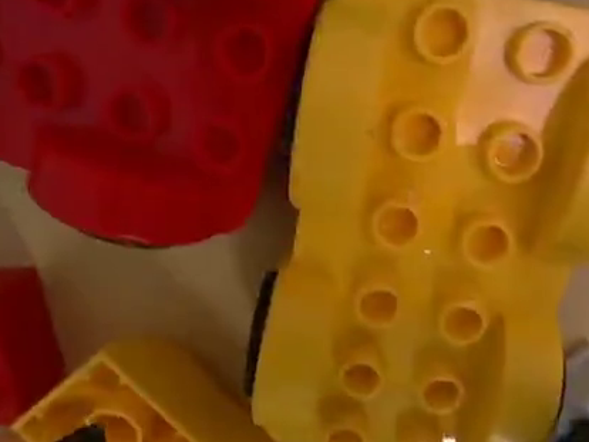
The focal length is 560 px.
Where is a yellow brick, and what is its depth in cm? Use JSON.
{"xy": [481, 128], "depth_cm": 9.0}
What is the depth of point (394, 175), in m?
0.09
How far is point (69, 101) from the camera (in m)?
0.09
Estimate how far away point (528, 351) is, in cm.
10.0
